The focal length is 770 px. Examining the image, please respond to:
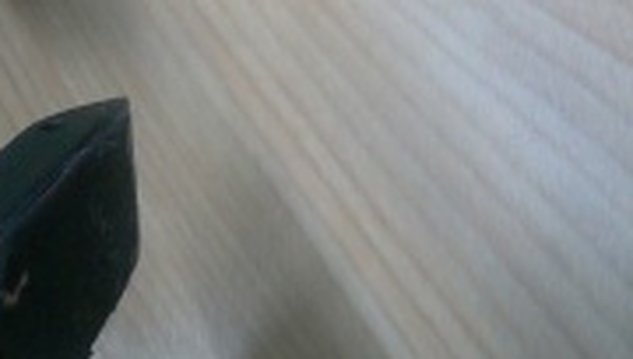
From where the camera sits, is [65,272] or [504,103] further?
[504,103]

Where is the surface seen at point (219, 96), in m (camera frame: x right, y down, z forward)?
(-0.018, -0.016, 0.144)

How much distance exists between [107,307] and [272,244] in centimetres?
4.4

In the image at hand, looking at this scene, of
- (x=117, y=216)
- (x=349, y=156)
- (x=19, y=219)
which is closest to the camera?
(x=19, y=219)

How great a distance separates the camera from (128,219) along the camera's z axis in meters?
0.09

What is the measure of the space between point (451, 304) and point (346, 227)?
2.1 centimetres

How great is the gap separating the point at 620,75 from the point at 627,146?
0.01m

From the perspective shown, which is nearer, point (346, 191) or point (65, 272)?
point (65, 272)

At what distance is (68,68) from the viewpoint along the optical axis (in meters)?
0.15

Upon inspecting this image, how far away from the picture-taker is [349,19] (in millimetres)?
147

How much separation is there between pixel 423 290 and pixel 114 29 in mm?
82

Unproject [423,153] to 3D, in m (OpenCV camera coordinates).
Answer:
(0.019, -0.005, 0.131)

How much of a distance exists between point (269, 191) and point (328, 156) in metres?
0.01

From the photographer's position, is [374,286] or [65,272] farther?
[374,286]

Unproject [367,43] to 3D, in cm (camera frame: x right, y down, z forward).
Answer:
(1.0, -2.6, 14.3)

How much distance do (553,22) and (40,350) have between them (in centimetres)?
10.5

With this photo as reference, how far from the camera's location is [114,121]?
89 mm

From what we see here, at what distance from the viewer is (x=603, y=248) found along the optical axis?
0.389 ft

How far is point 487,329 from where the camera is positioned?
11.7 cm

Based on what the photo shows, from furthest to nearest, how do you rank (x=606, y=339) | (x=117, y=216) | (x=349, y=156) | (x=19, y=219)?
(x=349, y=156), (x=606, y=339), (x=117, y=216), (x=19, y=219)

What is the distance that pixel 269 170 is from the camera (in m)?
0.14

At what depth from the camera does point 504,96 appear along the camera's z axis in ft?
0.44

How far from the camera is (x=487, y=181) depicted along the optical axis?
0.13 m
